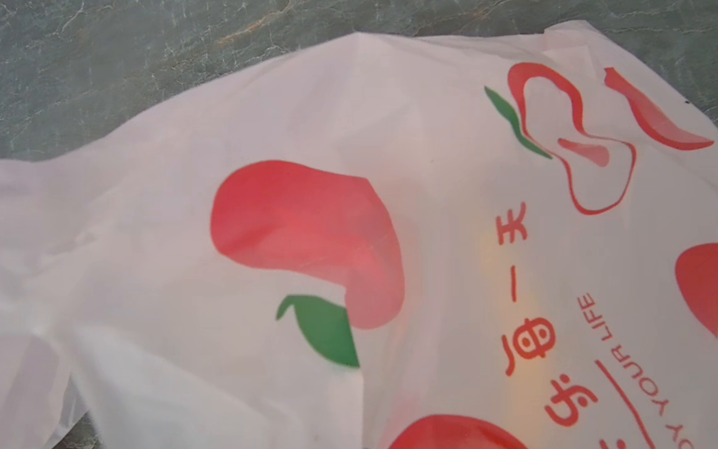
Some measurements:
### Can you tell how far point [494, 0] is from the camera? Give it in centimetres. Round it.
32

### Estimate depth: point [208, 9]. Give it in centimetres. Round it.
41

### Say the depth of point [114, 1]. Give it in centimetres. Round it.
45

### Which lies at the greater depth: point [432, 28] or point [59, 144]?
point [59, 144]

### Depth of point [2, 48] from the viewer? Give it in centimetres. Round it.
50

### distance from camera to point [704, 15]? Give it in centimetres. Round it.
28

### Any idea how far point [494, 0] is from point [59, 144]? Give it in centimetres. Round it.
45

